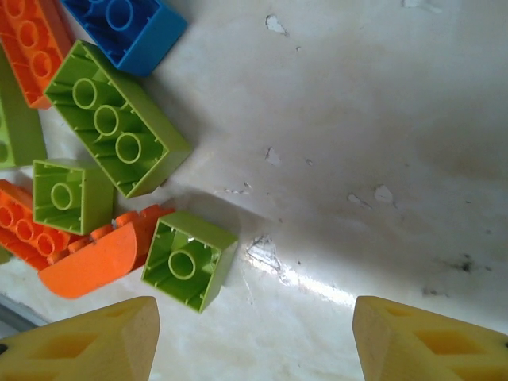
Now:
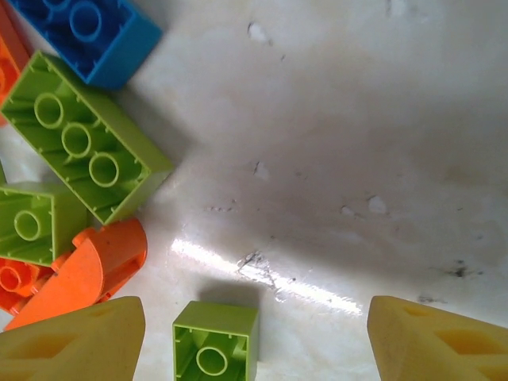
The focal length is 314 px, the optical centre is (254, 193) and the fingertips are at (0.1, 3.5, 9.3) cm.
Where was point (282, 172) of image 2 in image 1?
[292, 158]
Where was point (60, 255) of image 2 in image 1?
[97, 229]
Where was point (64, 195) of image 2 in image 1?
[94, 170]
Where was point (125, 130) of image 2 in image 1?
[149, 113]
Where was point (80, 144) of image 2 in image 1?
[109, 125]
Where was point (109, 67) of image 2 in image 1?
[137, 55]
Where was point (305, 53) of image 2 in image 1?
[318, 44]
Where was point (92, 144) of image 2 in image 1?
[119, 125]
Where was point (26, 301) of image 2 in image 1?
[55, 262]
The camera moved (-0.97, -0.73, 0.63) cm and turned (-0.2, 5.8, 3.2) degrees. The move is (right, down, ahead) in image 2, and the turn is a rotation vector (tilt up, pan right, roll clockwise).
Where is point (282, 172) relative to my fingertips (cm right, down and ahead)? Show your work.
Same point in image 1: (292, 158)
Lens distortion: small
With the camera's turn undone = (292, 158) rotated by (0.2, -5.8, -3.2) degrees = (258, 156)
Shift in x = 258 - 282 = -24 px
Pixels from centre = 258 - 254 = 4 px
Depth = (focal length * move right - pixels from centre * move ahead) / shift = (314 * (-0.97) - 4 * 0.63) / (-24) = (-304.58 - 2.52) / (-24) = -307.1 / (-24) = 12.8 cm
Right of the camera = (x - centre x) * depth / focal length = (282 - 254) * 12.8 / 314 = 1.1 cm
Down from the camera = (y - centre y) * depth / focal length = (172 - 193) * 12.8 / 314 = -0.9 cm
Offset = (right, down, depth) - fingertips = (1.1, -0.9, 12.8) - (0.1, 3.5, 9.3) = (1.0, -4.4, 3.5) cm
Between the fingers? no
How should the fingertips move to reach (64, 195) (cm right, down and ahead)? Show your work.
Same point in image 1: (94, 170)
Lens distortion: small
With the camera's turn undone = (94, 170) rotated by (0.2, -5.8, -3.2) degrees = (50, 178)
Shift in y = 178 - 195 = -17 px
Pixels from centre = 178 - 193 = -15 px
Depth = (focal length * move down - pixels from centre * move ahead) / shift = (314 * (-0.73) - (-15) * 0.63) / (-17) = (-229.22 - (-9.45)) / (-17) = -219.77 / (-17) = 12.9 cm
Right of the camera = (x - centre x) * depth / focal length = (64 - 254) * 12.9 / 314 = -7.8 cm
Down from the camera = (y - centre y) * depth / focal length = (195 - 193) * 12.9 / 314 = 0.1 cm
Offset = (right, down, depth) - fingertips = (-7.8, 0.1, 12.9) - (0.1, 3.5, 9.3) = (-7.9, -3.4, 3.6) cm
Between the fingers? no
